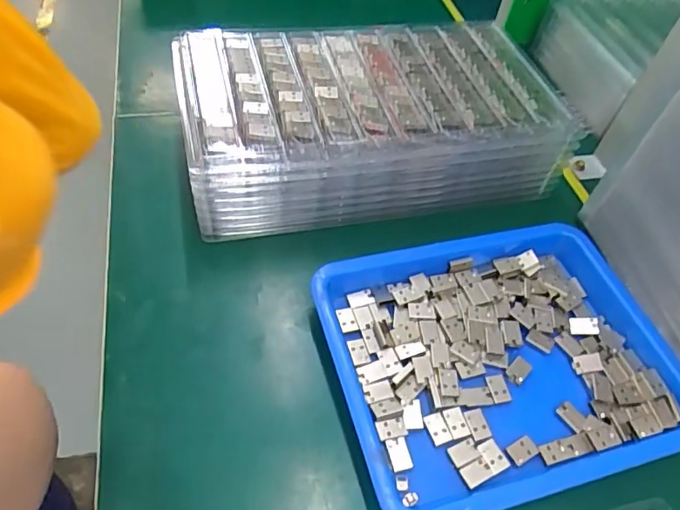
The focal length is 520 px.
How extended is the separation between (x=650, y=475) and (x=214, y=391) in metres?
0.267

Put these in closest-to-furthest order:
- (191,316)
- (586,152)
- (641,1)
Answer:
(191,316), (586,152), (641,1)

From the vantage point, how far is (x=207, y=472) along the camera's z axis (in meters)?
0.292

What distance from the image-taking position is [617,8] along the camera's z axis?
0.559 metres

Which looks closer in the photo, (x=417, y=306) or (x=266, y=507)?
(x=266, y=507)

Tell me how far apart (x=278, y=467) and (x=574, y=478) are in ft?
0.536

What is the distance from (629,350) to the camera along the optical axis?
1.132 feet

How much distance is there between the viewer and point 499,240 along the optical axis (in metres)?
0.380

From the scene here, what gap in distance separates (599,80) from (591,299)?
0.388m

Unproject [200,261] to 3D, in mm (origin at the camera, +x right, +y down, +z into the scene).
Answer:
(-102, 5, 375)

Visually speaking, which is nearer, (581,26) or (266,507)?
(266,507)

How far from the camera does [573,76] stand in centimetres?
64.1

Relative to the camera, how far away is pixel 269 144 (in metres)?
0.355

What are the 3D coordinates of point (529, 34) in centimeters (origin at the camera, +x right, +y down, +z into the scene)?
(21.1, -24.5, 58.4)

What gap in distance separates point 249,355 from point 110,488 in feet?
0.351

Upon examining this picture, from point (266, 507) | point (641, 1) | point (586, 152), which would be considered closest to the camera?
point (266, 507)

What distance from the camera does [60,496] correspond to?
1.310ft

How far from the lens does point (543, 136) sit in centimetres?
38.9

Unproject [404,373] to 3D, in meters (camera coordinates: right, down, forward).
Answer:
(0.040, 0.074, 0.322)

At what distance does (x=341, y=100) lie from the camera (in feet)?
1.278

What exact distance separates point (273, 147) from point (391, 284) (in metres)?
0.126

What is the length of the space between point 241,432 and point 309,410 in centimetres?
4.4

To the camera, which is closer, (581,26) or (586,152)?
(586,152)
